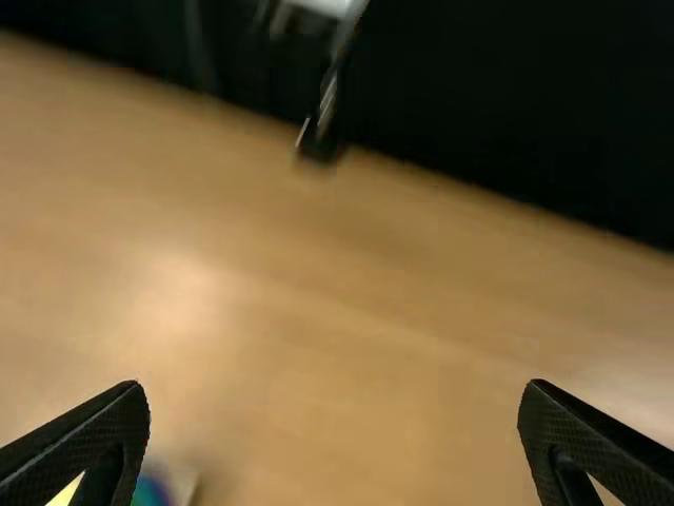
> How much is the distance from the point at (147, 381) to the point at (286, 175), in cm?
28.8
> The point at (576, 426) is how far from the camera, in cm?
7.1
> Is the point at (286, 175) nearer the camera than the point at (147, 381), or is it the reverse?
point at (147, 381)
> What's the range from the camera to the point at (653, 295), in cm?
51.1
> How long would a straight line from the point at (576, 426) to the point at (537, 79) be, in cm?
56.4
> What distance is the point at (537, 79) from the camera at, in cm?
52.1
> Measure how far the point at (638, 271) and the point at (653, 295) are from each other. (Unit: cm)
3.4
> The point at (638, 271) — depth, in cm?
52.5
